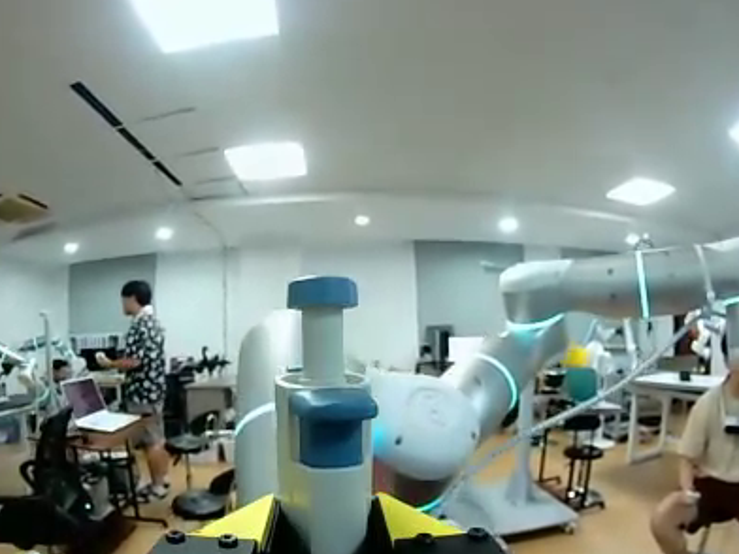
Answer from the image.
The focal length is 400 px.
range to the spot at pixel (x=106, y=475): 77.0 in
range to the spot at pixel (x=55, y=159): 88.7 in
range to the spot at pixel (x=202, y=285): 201.6 in
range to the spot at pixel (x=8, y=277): 145.7 in
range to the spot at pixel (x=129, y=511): 78.1 in
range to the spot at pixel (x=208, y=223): 165.9 in
